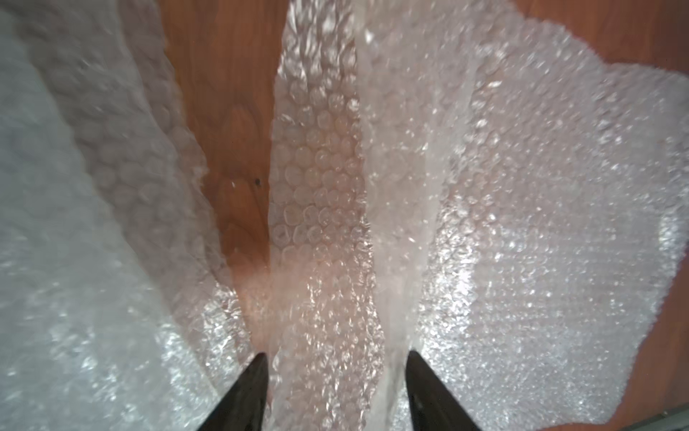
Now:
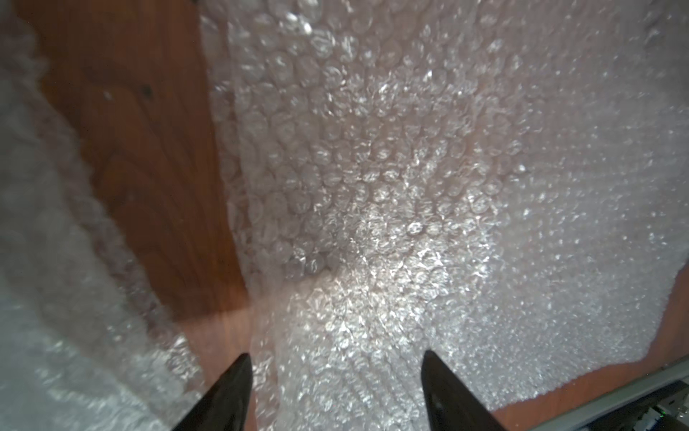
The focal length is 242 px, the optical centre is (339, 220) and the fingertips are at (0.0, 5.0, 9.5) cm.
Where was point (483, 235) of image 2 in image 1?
[457, 265]
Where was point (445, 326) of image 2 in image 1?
[422, 347]
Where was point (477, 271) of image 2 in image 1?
[450, 295]
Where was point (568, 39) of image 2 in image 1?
[538, 128]
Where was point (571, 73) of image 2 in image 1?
[539, 153]
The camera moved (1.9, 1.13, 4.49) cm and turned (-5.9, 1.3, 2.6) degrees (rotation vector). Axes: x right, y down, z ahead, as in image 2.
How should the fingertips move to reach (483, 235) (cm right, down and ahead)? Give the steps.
In image 1: (457, 265)
Lens distortion: small, but non-square pixels can throw off triangulation
Estimated depth ≈ 14.3 cm
Right of the camera = (x - centre x) × depth / focal length = (483 - 339) × 14.3 / 242 = 8.5 cm
Down from the camera = (y - centre y) × depth / focal length = (235 - 220) × 14.3 / 242 = 0.9 cm
Offset = (right, down, depth) - fingertips = (8.5, 0.9, 14.3) - (0.0, 5.0, 9.5) = (8.5, -4.1, 4.8) cm
Between the fingers? no
